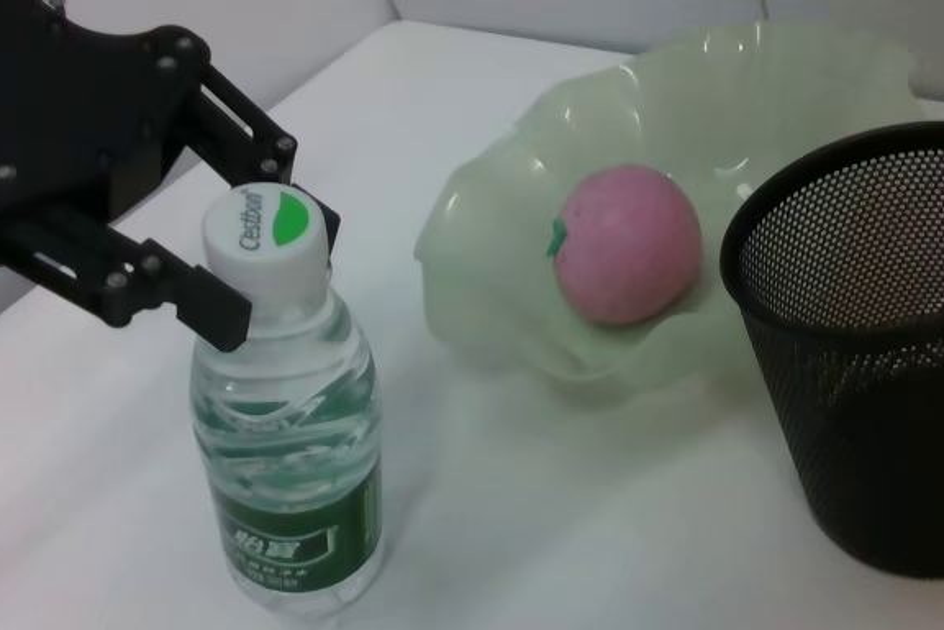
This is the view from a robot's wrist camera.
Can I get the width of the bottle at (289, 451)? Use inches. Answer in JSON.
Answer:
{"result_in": 2.2}
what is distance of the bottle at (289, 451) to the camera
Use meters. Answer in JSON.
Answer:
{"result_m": 0.305}
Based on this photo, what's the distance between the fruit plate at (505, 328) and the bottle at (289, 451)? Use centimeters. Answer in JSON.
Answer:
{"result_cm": 12.4}
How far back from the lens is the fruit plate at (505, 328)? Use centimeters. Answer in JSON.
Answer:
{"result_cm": 40.0}
